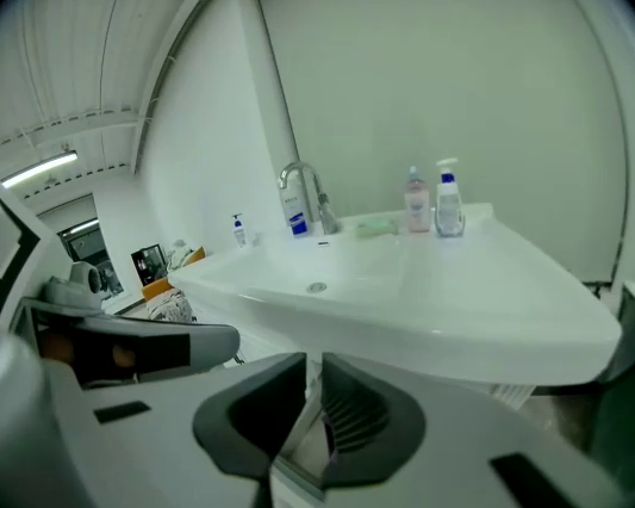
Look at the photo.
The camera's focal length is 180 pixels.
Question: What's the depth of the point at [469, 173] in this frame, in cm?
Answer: 51.5 cm from the camera.

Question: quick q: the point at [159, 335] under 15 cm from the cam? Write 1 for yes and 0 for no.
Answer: 1

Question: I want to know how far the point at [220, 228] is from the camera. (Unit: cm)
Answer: Estimated at 116.9 cm.

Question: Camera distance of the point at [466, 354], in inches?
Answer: Roughly 3.9 in.

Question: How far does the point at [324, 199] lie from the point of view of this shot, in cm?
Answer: Depth: 57.0 cm.

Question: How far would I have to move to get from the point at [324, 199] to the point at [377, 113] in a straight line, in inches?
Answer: 17.6 in

